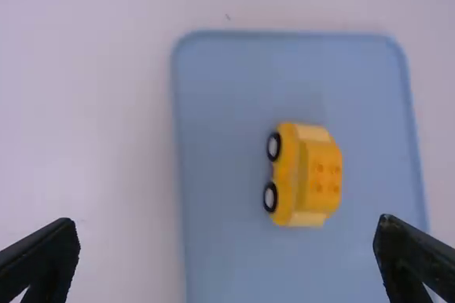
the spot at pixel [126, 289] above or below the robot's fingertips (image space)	Below
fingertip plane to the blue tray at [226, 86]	8.6 in
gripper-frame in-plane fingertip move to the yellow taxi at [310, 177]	Right 2.8 in and down 3.1 in
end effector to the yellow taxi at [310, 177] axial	5.4 in
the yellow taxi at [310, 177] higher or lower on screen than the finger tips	Higher
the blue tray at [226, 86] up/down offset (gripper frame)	Down 1.2 in
